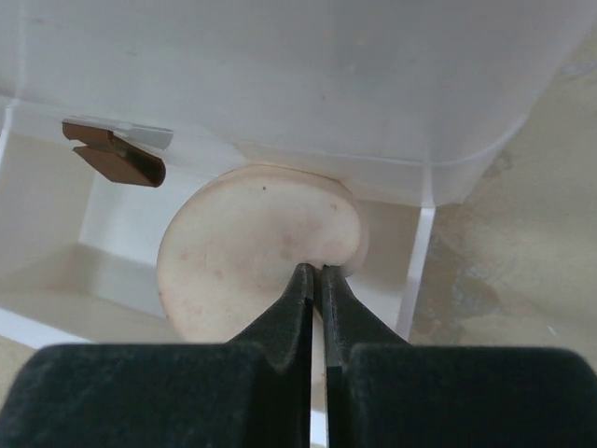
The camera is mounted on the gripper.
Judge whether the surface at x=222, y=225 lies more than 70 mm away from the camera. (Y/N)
Y
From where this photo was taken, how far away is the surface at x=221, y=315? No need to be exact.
approx. 151 mm
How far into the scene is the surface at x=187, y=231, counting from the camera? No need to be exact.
approx. 152 mm
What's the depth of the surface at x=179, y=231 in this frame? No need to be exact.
approx. 153 mm
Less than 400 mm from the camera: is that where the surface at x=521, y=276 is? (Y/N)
Y
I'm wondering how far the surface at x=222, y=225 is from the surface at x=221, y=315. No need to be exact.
approx. 33 mm
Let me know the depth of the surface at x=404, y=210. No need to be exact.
approx. 243 mm
